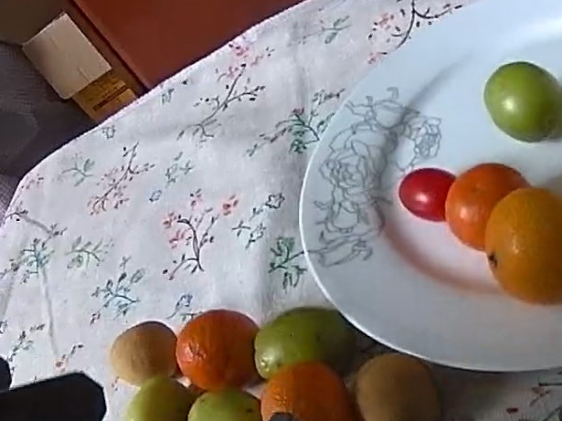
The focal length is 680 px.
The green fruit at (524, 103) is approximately 31 millimetres in width.
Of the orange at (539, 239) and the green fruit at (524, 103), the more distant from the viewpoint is the green fruit.
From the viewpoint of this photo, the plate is 227 millimetres away.
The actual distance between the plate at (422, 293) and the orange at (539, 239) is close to 54 millimetres.
